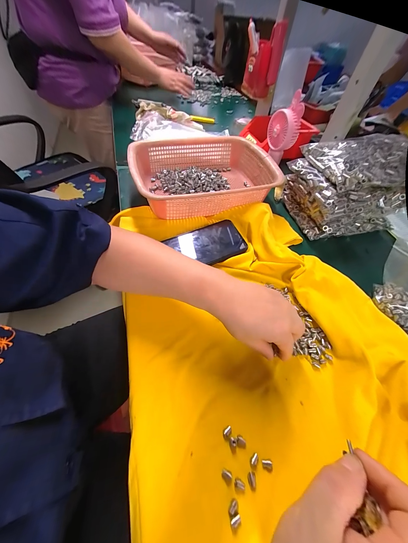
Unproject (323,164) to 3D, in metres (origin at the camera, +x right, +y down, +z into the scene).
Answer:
(0.216, -0.193, 0.358)

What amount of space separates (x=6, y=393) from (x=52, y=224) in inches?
5.88

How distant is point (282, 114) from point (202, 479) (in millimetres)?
616

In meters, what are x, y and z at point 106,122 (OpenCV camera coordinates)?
(-0.381, -0.580, 0.773)

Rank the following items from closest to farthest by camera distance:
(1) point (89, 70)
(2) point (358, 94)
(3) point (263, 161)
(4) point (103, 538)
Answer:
(4) point (103, 538) → (2) point (358, 94) → (3) point (263, 161) → (1) point (89, 70)

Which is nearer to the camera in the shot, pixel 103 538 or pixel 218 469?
pixel 218 469

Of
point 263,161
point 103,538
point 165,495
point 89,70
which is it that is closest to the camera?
point 165,495

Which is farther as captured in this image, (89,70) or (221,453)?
(89,70)

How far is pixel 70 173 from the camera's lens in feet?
2.145

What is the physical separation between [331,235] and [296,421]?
1.142 ft

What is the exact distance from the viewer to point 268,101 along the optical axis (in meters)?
0.587

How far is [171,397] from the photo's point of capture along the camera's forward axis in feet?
0.779

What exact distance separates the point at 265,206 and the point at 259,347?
0.259m

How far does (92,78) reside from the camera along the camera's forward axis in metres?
0.681

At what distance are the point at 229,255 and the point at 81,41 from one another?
84.4cm

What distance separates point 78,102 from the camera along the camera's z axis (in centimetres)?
73.2

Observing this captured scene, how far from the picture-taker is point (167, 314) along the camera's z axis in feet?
0.912

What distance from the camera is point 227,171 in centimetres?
52.1

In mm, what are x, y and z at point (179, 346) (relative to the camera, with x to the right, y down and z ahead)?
(-33, 101, 266)

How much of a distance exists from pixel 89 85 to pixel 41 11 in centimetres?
16.9

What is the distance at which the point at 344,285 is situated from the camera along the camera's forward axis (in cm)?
33.3

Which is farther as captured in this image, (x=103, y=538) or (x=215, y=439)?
(x=103, y=538)

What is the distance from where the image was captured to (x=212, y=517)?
18.6cm
